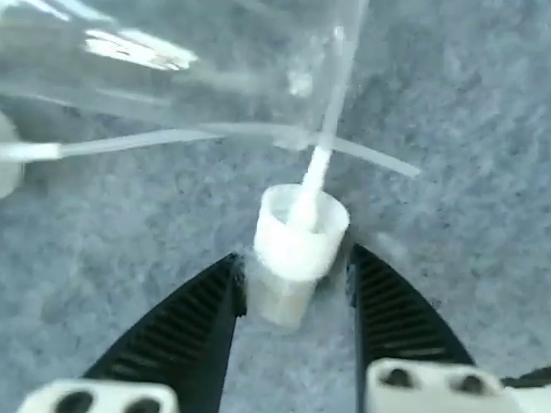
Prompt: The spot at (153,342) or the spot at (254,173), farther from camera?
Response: the spot at (254,173)

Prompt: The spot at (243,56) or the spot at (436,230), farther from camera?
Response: the spot at (436,230)

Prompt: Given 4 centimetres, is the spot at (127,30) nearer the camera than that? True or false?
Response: false

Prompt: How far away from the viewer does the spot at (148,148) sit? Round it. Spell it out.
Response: twelve centimetres

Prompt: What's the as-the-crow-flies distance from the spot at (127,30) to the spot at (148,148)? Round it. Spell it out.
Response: three centimetres

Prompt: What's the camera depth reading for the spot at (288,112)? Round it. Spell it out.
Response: eleven centimetres

